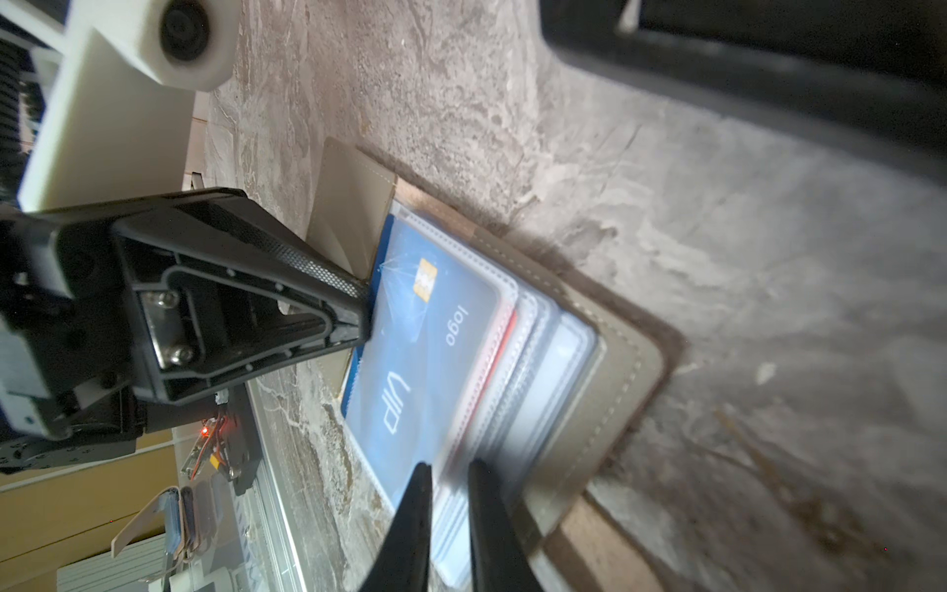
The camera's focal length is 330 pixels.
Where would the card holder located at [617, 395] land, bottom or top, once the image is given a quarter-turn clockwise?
bottom
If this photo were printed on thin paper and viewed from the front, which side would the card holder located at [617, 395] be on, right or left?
right
